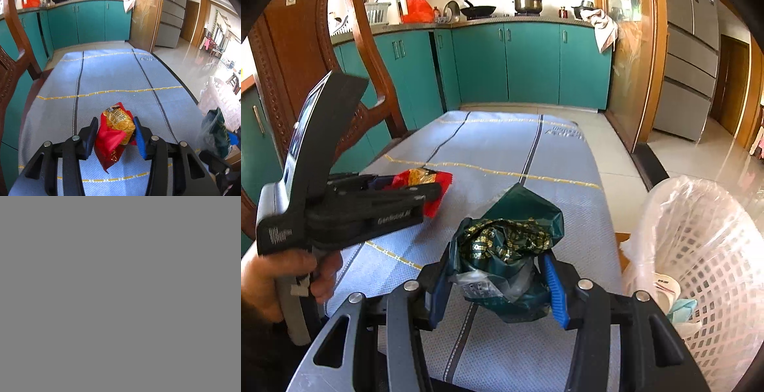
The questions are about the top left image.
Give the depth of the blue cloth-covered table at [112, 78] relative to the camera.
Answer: It's about 8.7in away.
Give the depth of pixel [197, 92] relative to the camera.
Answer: It's about 36.6in away.
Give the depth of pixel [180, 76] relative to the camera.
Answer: It's about 42.5in away.
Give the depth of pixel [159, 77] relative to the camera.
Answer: It's about 9.4in away.
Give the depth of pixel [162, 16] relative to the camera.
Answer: It's about 42.8in away.
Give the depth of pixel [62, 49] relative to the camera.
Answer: It's about 47.8in away.
